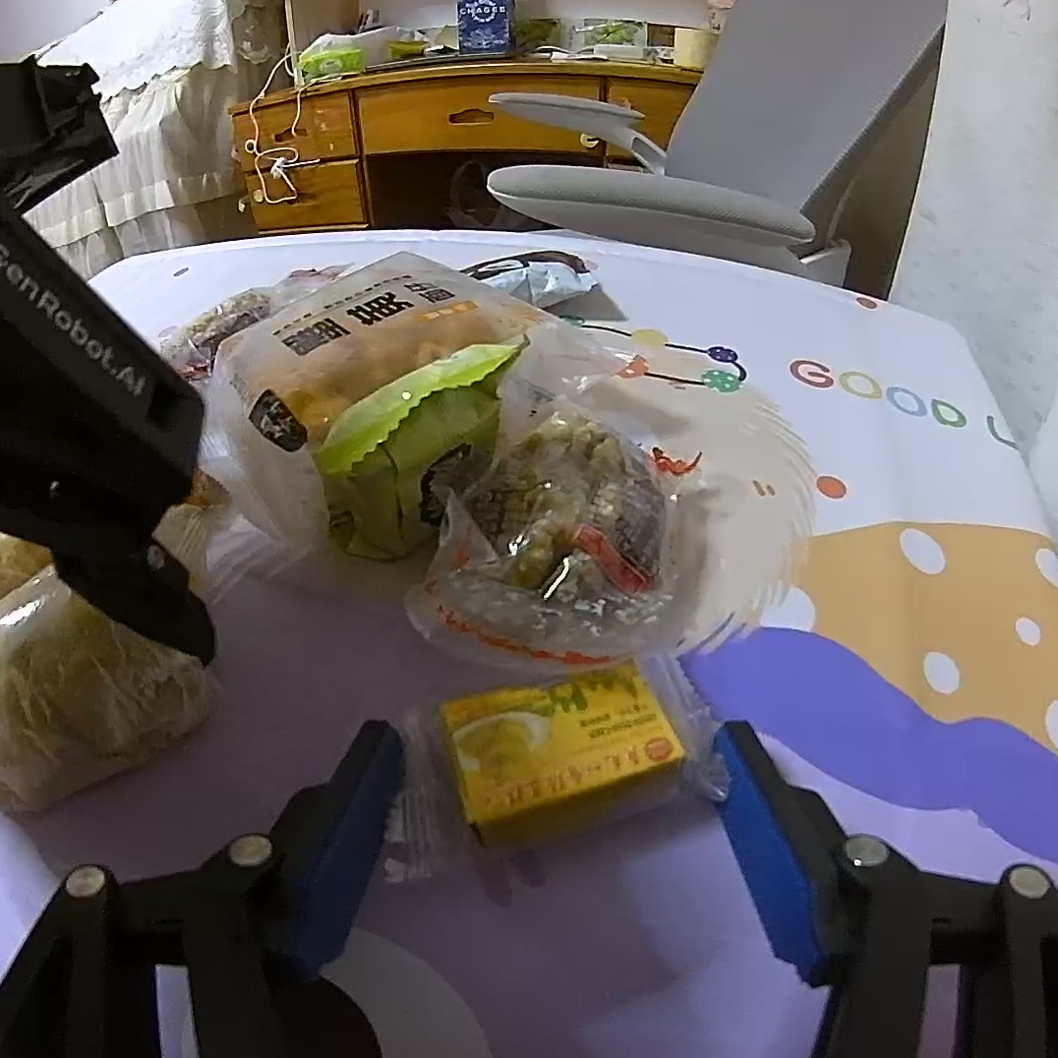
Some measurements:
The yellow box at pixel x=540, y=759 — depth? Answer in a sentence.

The yellow box at pixel x=540, y=759 appears at a camera distance of 0.11 meters.

